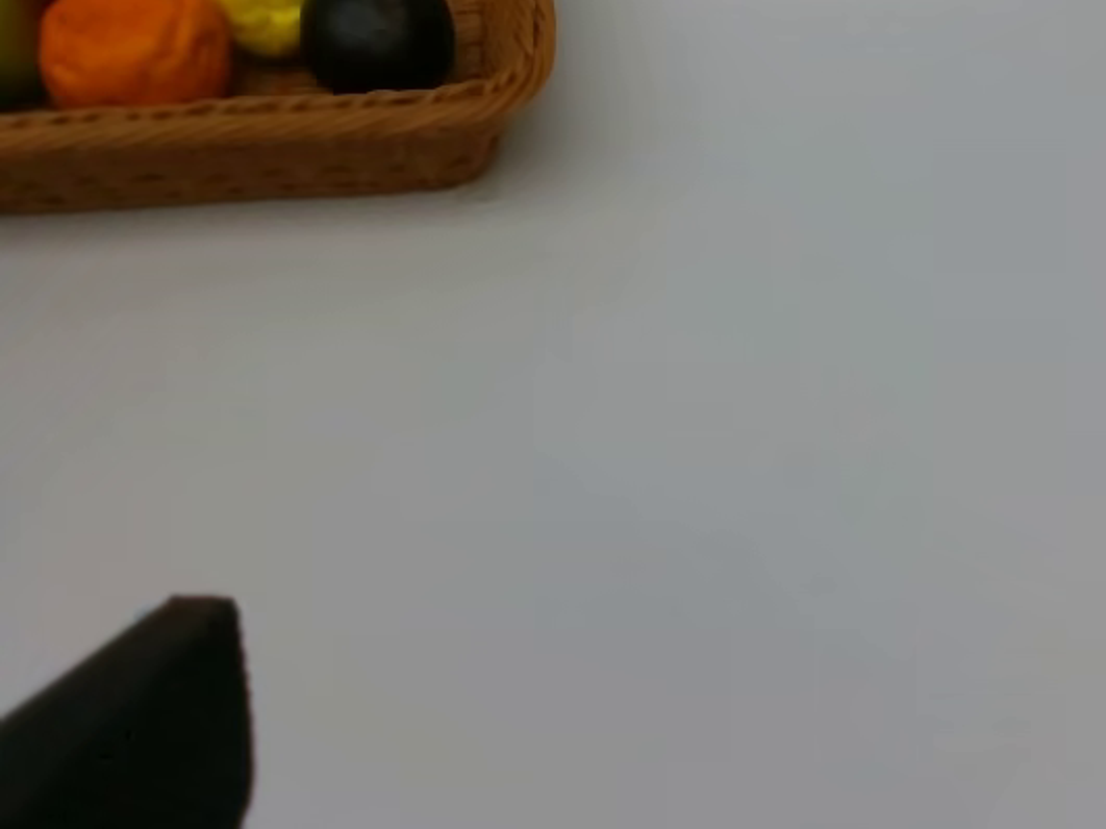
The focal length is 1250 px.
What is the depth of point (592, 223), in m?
0.520
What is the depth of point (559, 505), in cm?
42.7
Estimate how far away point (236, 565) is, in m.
0.413
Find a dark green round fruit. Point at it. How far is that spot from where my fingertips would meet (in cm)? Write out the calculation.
Where the fingertips would meet: pixel (713, 659), depth ≈ 12.0 cm
Dark green round fruit: pixel (378, 26), depth ≈ 51.1 cm
Forward = object depth − fingertip depth = 51.1 − 12.0 = 39.1 cm
Right of the fingertips ≈ -12.1 cm
Down from the fingertips ≈ -15.7 cm
Distance = √(forward² + right² + down²) = √(39.1² + (-12.1)² + (-15.7)²) = 43.8 cm
